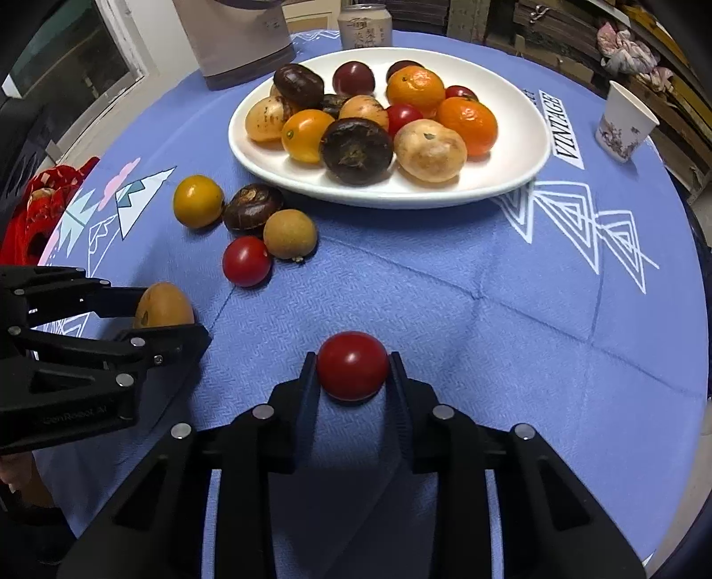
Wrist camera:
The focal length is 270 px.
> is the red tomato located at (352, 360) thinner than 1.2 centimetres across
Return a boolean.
False
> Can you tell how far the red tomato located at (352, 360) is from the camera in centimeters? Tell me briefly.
10.4 centimetres.
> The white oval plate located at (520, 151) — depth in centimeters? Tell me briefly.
Around 15.1 centimetres.
